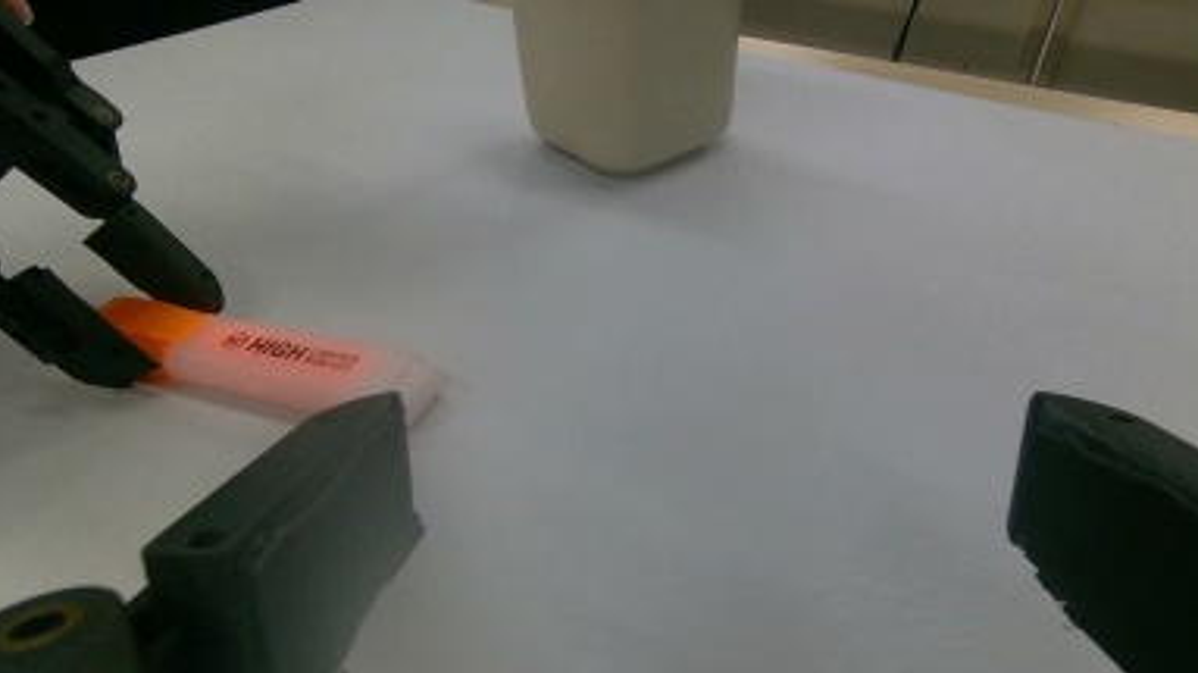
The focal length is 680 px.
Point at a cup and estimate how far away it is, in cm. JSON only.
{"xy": [624, 79], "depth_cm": 27.4}
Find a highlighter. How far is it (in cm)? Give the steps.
Pixel: (283, 364)
Endpoints: (257, 408), (274, 326)
Size in pixels = sqrt((274 - 257)**2 + (408 - 326)**2) = 84 px
Real size ~ 2.6 cm
Distance from the camera = focal length * real size / size in pixels = 680 * 2.6 / 84 = 21.0 cm
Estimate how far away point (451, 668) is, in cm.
14.8
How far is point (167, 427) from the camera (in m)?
0.201
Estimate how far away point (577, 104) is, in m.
0.293
